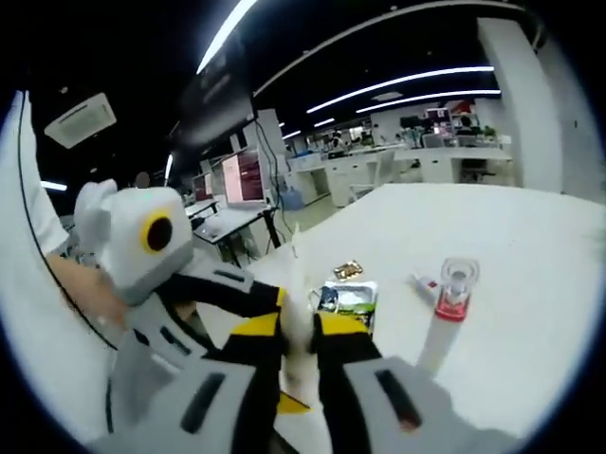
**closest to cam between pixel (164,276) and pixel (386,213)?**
The nearer to the camera, of pixel (164,276) and pixel (386,213), is pixel (164,276).

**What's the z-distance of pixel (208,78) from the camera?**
Looking through the camera, pixel (208,78) is about 0.53 metres away.

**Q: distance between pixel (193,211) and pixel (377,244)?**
The distance from pixel (193,211) to pixel (377,244) is 1.28 metres.

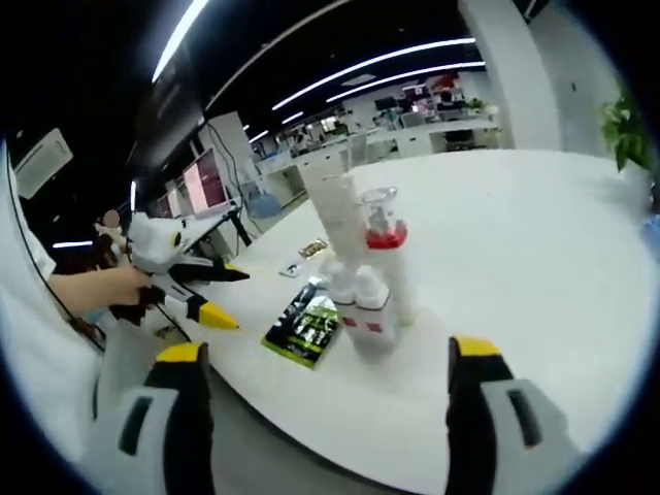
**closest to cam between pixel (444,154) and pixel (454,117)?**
The nearer to the camera, of pixel (444,154) and pixel (454,117), is pixel (444,154).

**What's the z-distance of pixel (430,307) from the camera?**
Looking through the camera, pixel (430,307) is about 0.25 metres away.

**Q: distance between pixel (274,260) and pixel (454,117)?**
The distance from pixel (274,260) to pixel (454,117) is 3.61 metres.

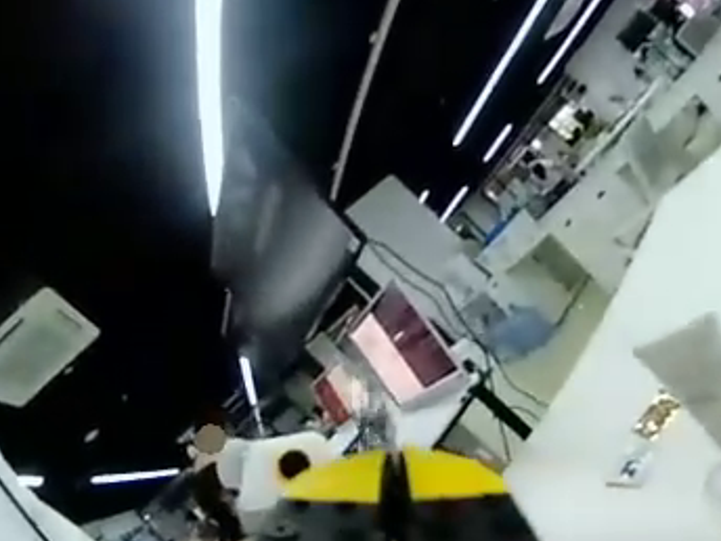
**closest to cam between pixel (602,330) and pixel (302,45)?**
The nearer to the camera, of pixel (602,330) and pixel (302,45), is pixel (602,330).

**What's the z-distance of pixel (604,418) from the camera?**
Looking through the camera, pixel (604,418) is about 0.51 metres away.

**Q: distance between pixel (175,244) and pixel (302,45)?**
The distance from pixel (175,244) to pixel (302,45) is 1.75 metres.

